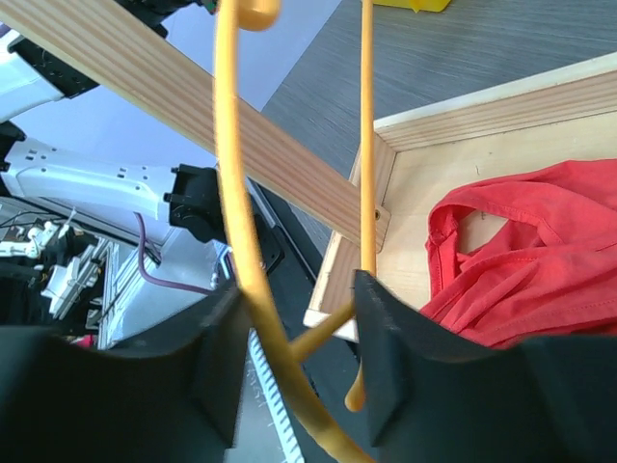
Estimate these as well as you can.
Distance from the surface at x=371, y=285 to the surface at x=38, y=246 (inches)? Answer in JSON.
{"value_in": 56.6}
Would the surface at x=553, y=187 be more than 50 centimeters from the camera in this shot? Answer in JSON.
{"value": false}
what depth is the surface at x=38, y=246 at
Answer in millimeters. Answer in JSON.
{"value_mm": 1229}
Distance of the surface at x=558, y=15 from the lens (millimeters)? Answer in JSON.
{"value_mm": 365}
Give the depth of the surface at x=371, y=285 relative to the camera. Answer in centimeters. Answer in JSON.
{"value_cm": 12.1}
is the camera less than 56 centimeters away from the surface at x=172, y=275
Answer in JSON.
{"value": false}
